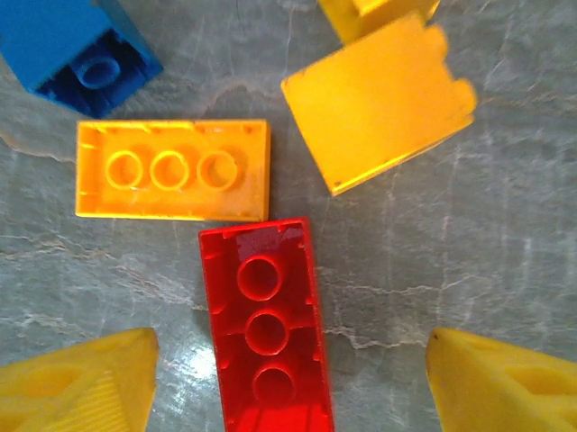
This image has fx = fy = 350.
Operator: Tearing strips off a print of this image starting at its top, which of the blue brick at pixel x=77, y=54 or the long red plastic brick at pixel x=267, y=346 is torn away first? Answer in JSON.
Robot: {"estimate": "the blue brick"}
Operator: From the camera's view, the long red plastic brick at pixel x=267, y=346 is on which side of the square-ish orange brick at pixel x=378, y=103: left or right? Answer in JSON.
Robot: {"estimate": "left"}
Operator: Should a gripper that must stay clear of the blue brick at pixel x=77, y=54 avoid moving left from the long orange brick at pixel x=171, y=168, as seen by the camera? Answer in JSON.
Robot: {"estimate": "yes"}
Operator: If I put my fingers on the left side of the long red plastic brick at pixel x=267, y=346, from the camera's view, are they between the long red plastic brick at pixel x=267, y=346 and the square-ish orange brick at pixel x=378, y=103? Answer in JSON.
Robot: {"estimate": "no"}
Operator: If a cloth is pulled across the picture starting from the left edge, which gets covered first: the long orange brick at pixel x=171, y=168 or the blue brick at pixel x=77, y=54? Answer in JSON.
Robot: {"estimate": "the blue brick"}
